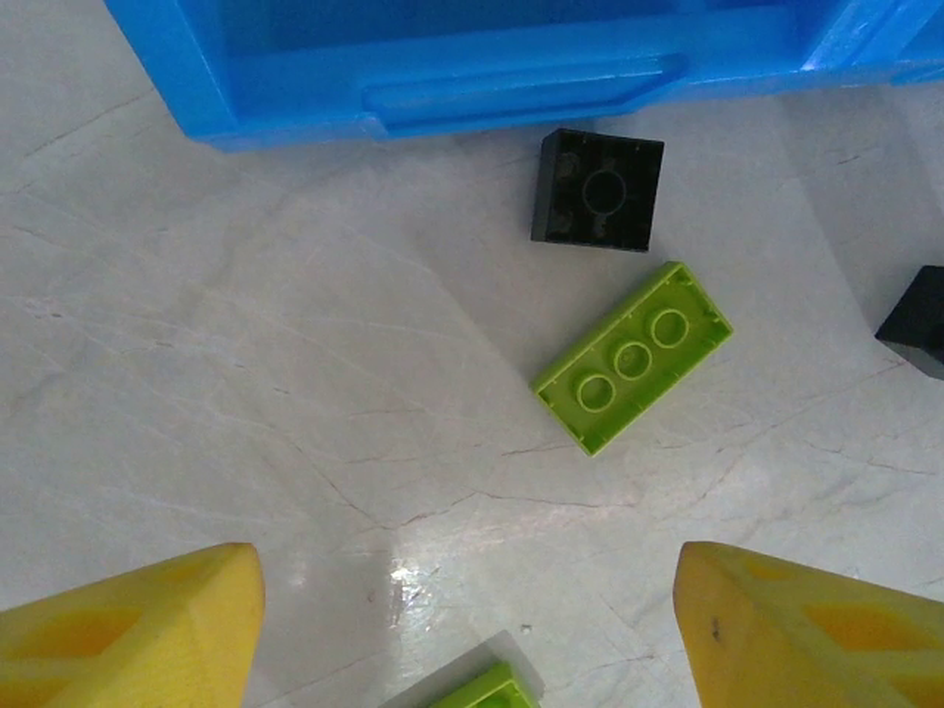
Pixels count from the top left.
(1) Which one is the hand closer to, the lime-green lego seen at (664, 331) or the blue tray seen at (251, 74)?
Solution: the blue tray
(2) Is the black block seen at (598, 180) on the left or right of the gripper as seen in the photo?
Solution: right
(3) Vertically, in the tool's frame, how far is it from the tool tip's line to the black block seen at (598, 180)? Measure in cm.
Solution: 4.5 cm up
(4) Robot, how far forward along the approach axis is the black block seen at (598, 180) from your fingertips? Measure in cm.
Solution: 10.5 cm
